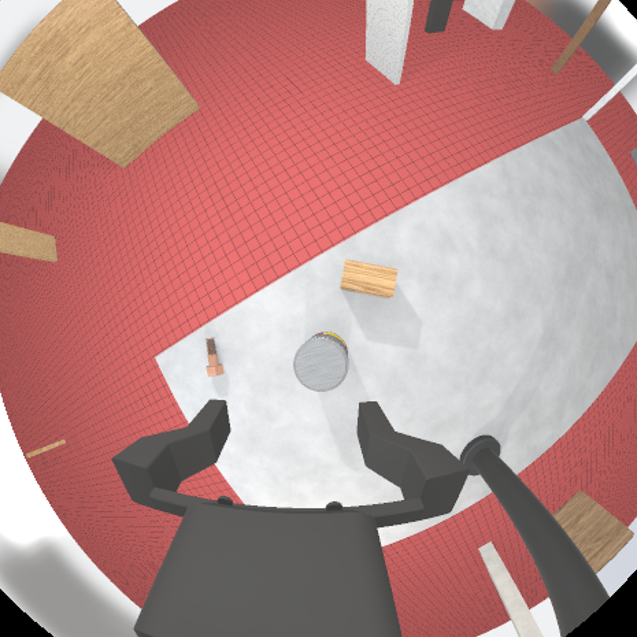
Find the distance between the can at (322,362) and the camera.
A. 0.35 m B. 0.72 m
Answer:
A. 0.35 m
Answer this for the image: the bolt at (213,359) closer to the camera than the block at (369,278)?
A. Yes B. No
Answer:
B. No
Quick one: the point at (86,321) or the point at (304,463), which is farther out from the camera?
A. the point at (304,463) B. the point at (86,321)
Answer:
B. the point at (86,321)
